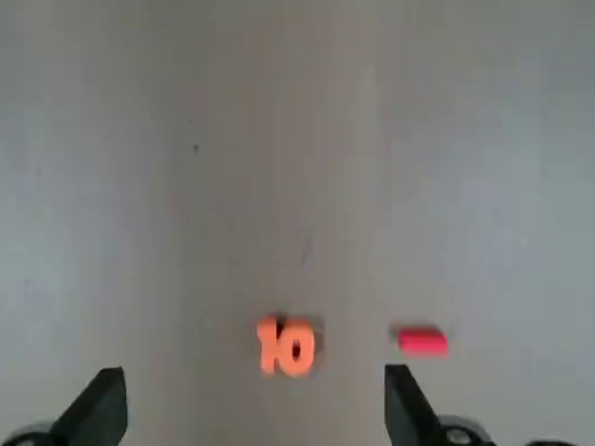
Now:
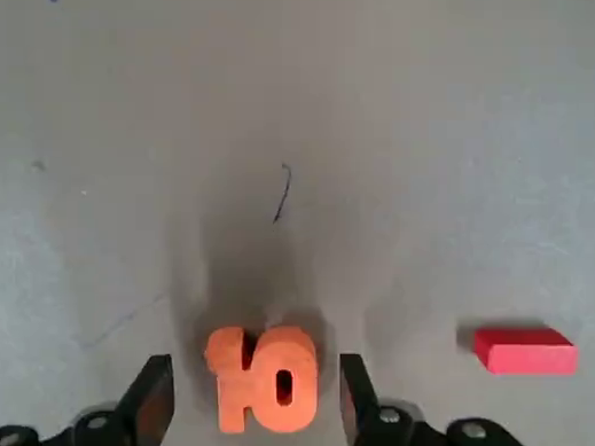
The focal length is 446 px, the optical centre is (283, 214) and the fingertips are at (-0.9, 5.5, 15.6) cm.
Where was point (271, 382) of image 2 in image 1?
[290, 348]
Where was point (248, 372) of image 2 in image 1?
[279, 342]
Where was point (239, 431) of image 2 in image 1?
[271, 370]
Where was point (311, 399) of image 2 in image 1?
[310, 358]
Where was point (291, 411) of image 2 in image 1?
[299, 362]
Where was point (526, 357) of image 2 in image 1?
[423, 345]
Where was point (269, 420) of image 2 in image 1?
[287, 366]
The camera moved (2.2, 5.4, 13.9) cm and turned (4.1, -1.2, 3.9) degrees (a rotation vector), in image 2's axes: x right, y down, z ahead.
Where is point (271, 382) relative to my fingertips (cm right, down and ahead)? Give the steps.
Same point in image 1: (290, 348)
Lens distortion: small
Corrected for the turn = (290, 348) rotated by (-4.1, 1.2, -3.9) degrees = (310, 383)
Shift in x = 310 - 271 = 39 px
Pixels from centre = 310 - 283 = 27 px
Depth = (focal length × move right - pixels from centre × move ahead) / shift = (446 × 2.2 - 27 × 13.9) / 39 = (981.2 - 375.3) / 39 = 605.9 / 39 = 15.5 cm
Right of the camera = (x - centre x) × depth / focal length = (271 - 283) × 15.5 / 446 = -0.4 cm
Down from the camera = (y - centre y) × depth / focal length = (382 - 214) × 15.5 / 446 = 5.8 cm
From the fingertips = (right, down, depth) - fingertips = (-0.4, 5.8, 15.5) - (-0.9, 5.5, 15.6) = (0.5, 0.3, -0.1) cm
Between the fingers? yes
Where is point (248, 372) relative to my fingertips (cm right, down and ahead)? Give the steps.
Same point in image 1: (279, 342)
Lens distortion: small
Corrected for the turn = (279, 342) rotated by (-4.1, 1.2, -3.9) degrees = (298, 377)
Shift in x = 298 - 248 = 50 px
Pixels from centre = 298 - 283 = 15 px
Depth = (focal length × move right - pixels from centre × move ahead) / shift = (446 × 2.2 - 15 × 13.9) / 50 = (981.2 - 208.5) / 50 = 772.7 / 50 = 15.5 cm
Right of the camera = (x - centre x) × depth / focal length = (248 - 283) × 15.5 / 446 = -1.2 cm
Down from the camera = (y - centre y) × depth / focal length = (372 - 214) × 15.5 / 446 = 5.5 cm
From the fingertips = (right, down, depth) - fingertips = (-1.2, 5.5, 15.5) - (-0.9, 5.5, 15.6) = (-0.3, 0.0, -0.1) cm
Between the fingers? yes
